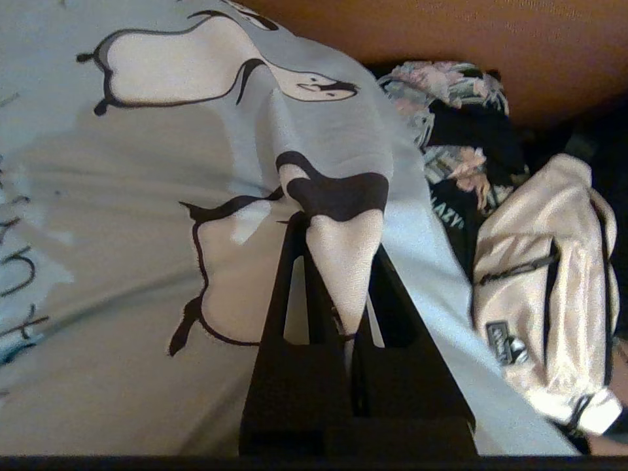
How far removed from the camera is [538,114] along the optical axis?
53.9 cm

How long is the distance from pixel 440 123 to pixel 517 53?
10.0 centimetres

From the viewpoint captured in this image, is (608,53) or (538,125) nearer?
(608,53)

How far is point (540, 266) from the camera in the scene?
17.05 inches

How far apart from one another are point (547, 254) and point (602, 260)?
0.190 feet

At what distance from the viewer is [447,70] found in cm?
43.8

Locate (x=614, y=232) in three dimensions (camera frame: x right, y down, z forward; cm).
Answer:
(31.4, -0.3, 44.4)

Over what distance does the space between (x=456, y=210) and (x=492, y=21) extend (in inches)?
7.30

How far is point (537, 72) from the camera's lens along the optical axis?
0.463m

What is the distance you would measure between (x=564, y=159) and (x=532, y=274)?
147 millimetres

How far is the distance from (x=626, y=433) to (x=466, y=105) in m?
0.440

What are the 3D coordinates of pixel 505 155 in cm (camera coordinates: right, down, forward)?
(21.8, -9.2, 48.5)

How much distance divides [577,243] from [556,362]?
0.126 metres

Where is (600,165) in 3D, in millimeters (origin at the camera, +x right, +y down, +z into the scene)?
(328, -80, 486)

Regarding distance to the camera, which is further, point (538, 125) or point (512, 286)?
point (538, 125)

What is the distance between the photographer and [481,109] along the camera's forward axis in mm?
463

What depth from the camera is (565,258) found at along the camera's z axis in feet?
1.405

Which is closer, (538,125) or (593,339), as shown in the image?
(593,339)

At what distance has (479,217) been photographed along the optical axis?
468mm

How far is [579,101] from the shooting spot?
20.23 inches

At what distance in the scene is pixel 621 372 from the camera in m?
0.566
